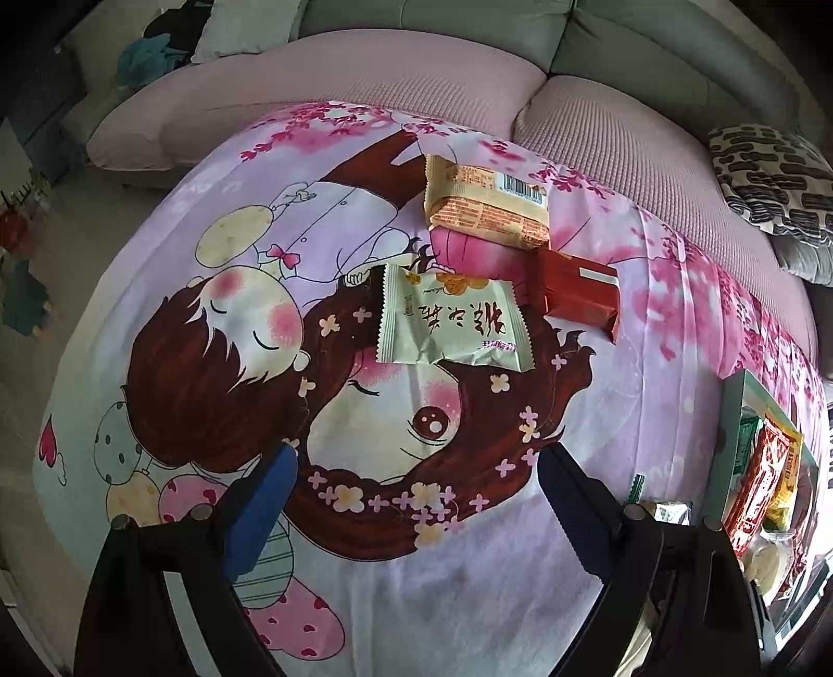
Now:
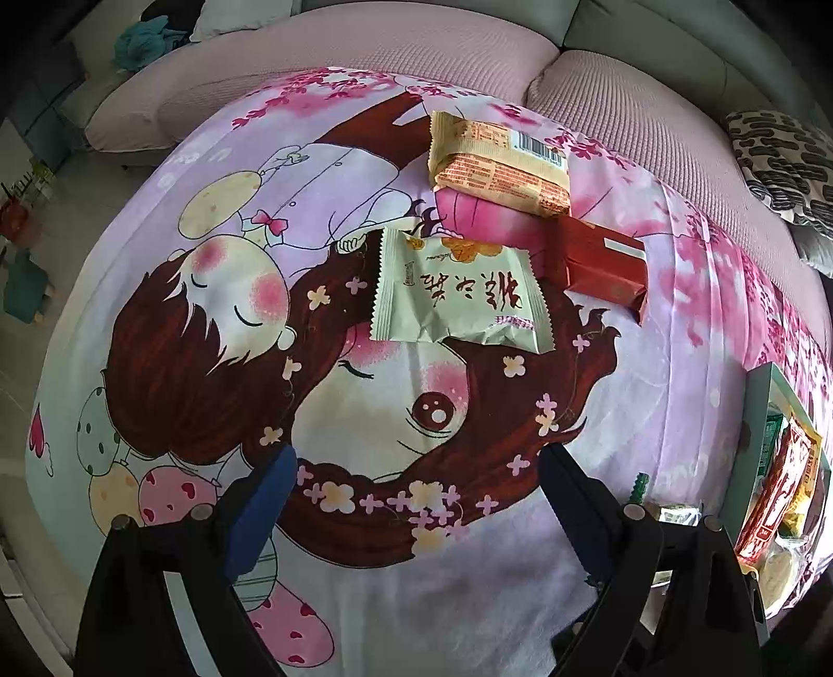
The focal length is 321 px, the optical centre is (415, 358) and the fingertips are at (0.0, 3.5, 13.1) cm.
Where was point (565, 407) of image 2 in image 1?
[545, 417]
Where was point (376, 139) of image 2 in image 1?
[376, 179]
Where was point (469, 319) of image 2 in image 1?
[460, 344]
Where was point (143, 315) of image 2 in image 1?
[164, 336]
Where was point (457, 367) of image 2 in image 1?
[451, 385]
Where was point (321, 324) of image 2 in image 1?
[332, 349]
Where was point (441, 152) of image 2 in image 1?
[435, 195]
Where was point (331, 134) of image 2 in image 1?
[335, 172]
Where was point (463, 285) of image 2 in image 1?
[455, 314]
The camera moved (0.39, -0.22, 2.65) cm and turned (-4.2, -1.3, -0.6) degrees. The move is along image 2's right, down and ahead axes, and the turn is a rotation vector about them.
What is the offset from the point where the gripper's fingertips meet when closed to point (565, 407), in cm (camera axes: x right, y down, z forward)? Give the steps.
Same point in image 1: (545, 417)
Lens distortion: too large to triangulate
Depth by eye ≈ 15.4 cm
Right of the camera ≈ 7.9 cm
Down from the camera ≈ 2.6 cm
Offset = (right, down, depth) − fingertips = (7.9, 2.6, 15.4) − (0.0, 3.5, 13.1) = (7.9, -0.9, 2.3) cm
Between the fingers? no
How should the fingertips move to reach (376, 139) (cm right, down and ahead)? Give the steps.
Same point in image 1: (376, 179)
Lens distortion: too large to triangulate
Depth by eye ≈ 19.6 cm
Right of the camera ≈ -2.9 cm
Down from the camera ≈ -16.2 cm
Offset = (right, down, depth) − fingertips = (-2.9, -16.2, 19.6) − (0.0, 3.5, 13.1) = (-2.9, -19.7, 6.5) cm
Between the fingers? no
